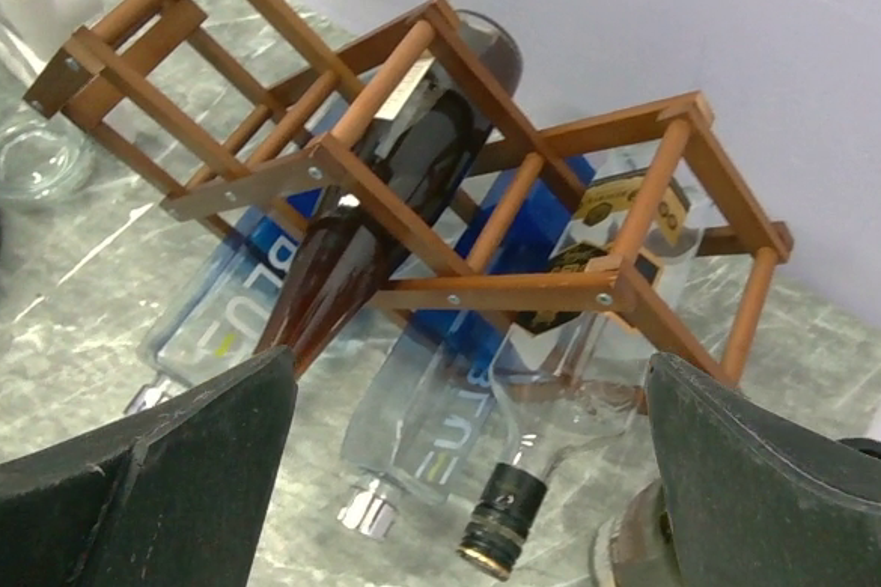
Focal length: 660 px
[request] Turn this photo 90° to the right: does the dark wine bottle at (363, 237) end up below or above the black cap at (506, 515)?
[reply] above
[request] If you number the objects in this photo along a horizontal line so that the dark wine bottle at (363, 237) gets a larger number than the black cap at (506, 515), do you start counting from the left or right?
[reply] right
